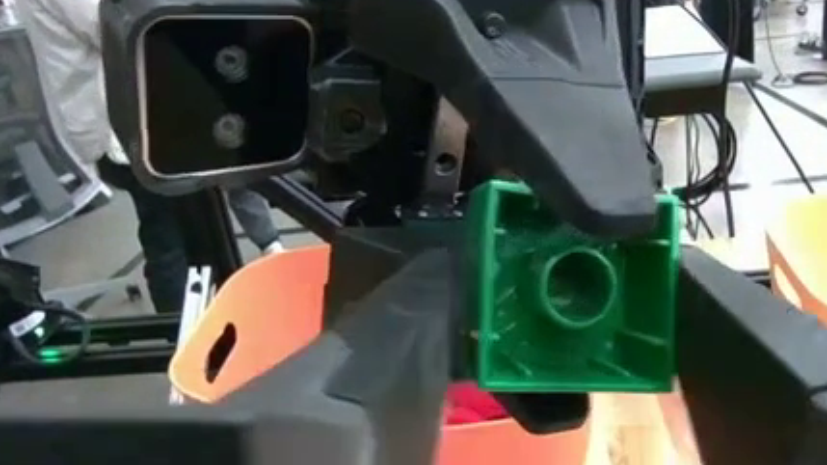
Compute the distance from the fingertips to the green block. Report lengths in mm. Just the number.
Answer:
7
